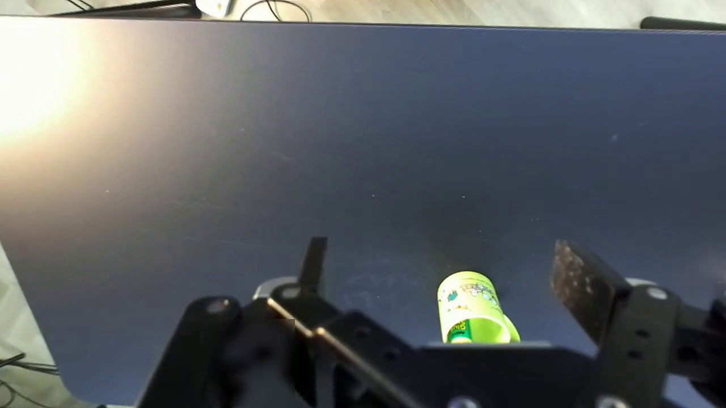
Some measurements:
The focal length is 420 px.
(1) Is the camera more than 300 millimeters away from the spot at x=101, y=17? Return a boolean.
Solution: true
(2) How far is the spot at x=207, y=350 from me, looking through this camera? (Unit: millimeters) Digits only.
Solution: 91
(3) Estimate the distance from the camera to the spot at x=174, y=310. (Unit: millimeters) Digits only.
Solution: 688
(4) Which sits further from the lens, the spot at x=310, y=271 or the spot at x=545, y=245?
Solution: spot at x=545, y=245
